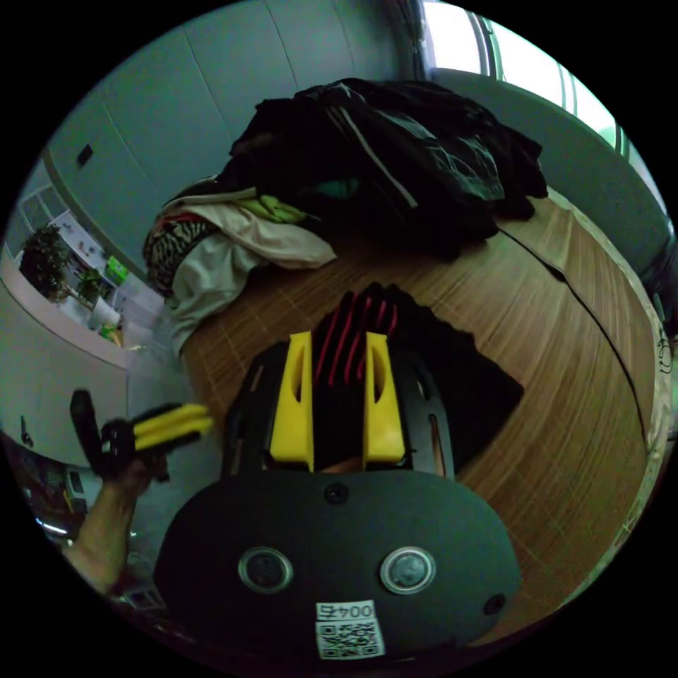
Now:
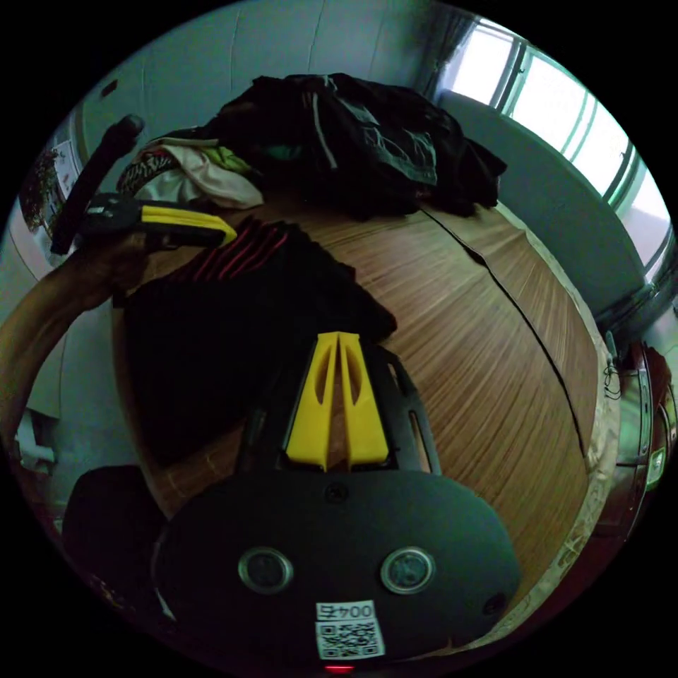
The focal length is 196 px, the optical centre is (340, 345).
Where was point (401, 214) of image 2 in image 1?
[482, 240]
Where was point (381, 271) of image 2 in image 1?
[492, 325]
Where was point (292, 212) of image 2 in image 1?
[376, 264]
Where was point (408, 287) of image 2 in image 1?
[518, 339]
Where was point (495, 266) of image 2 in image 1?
[571, 277]
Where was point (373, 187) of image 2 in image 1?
[458, 221]
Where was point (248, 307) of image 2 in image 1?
hidden
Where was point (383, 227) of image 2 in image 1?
[473, 264]
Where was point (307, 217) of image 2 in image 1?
[395, 268]
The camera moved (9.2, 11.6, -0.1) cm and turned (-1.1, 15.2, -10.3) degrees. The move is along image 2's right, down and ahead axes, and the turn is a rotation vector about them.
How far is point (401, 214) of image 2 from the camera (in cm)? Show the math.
In image 1: (482, 240)
Lens distortion: too large to triangulate
Depth by eye ≈ 36.4 cm
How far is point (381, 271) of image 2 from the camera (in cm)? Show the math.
In image 1: (492, 325)
Lens distortion: too large to triangulate
Depth by eye ≈ 28.7 cm
